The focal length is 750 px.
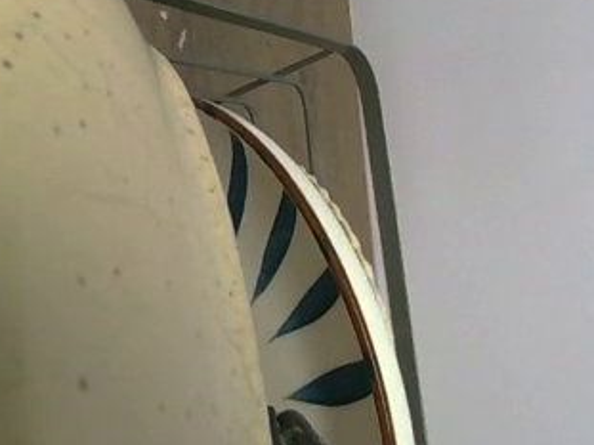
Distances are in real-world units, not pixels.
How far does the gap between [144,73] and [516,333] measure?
52.5 centimetres

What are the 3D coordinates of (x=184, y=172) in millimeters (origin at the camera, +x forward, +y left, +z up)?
(89, 14, 6)

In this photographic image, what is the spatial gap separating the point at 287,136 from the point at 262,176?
341mm

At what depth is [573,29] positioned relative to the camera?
559mm

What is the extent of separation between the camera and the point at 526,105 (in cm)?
57.5

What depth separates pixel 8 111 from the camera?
0.201ft

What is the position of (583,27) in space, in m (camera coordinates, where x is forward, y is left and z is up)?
(0.556, -0.200, 0.139)

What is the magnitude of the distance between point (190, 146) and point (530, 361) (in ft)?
1.693

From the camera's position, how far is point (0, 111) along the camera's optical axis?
60mm

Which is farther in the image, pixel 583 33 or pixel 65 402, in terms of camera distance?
pixel 583 33

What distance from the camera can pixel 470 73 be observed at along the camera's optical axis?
0.596 meters

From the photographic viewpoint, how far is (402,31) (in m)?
0.626

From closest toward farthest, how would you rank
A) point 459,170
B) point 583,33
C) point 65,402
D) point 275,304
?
point 65,402 → point 275,304 → point 583,33 → point 459,170

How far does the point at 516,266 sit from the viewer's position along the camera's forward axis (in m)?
0.574

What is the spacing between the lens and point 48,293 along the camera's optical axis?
5.9 centimetres

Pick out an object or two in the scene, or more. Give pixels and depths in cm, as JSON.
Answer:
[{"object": "tan plate", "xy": [79, 281], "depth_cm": 6.3}, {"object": "striped plate", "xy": [321, 302], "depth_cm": 18.4}]

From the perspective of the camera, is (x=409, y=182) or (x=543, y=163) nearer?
(x=543, y=163)

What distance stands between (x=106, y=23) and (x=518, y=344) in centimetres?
53.3
